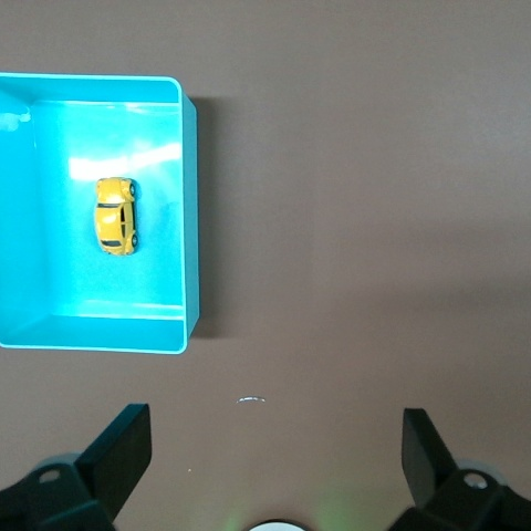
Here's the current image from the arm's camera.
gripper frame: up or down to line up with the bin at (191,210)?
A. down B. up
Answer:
B. up
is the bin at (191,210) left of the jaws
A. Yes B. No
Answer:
A. Yes
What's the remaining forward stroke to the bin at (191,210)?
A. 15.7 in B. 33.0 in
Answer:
A. 15.7 in
